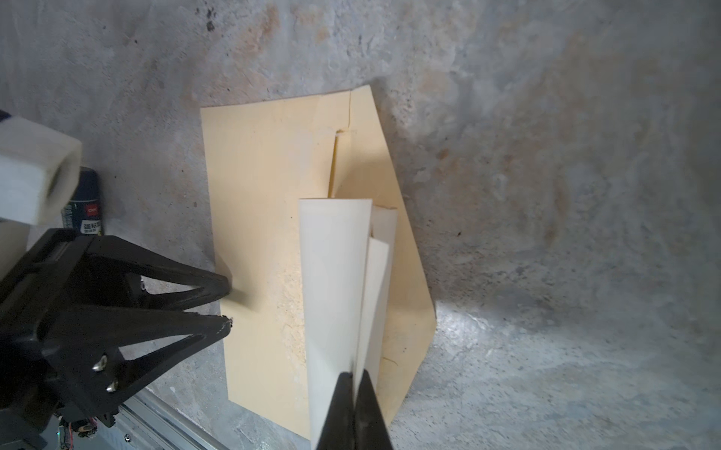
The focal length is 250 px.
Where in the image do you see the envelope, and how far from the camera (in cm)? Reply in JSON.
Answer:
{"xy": [258, 195], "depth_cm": 16.3}

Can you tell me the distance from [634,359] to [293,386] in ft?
0.609

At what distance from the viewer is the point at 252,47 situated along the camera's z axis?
145mm

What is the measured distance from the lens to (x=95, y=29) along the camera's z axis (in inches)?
7.82

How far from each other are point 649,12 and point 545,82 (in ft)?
0.097

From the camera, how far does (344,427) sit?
6.5 centimetres

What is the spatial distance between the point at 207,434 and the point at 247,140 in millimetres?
268

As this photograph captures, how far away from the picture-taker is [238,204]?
172mm

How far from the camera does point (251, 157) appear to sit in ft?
0.526

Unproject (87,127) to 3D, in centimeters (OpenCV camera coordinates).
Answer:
(-23.7, -9.9, 23.0)

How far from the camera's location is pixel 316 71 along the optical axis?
0.436ft

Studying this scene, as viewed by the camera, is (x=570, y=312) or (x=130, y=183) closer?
(x=570, y=312)

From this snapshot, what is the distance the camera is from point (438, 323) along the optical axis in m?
0.133

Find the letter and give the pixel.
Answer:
[335,272]

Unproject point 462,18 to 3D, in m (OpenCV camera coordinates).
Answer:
(0.047, -0.086, 0.104)

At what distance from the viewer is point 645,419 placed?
0.345 feet

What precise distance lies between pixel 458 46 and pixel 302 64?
3.07 inches

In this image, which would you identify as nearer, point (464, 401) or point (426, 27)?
point (426, 27)

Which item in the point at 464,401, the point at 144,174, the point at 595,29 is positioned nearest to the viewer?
the point at 595,29
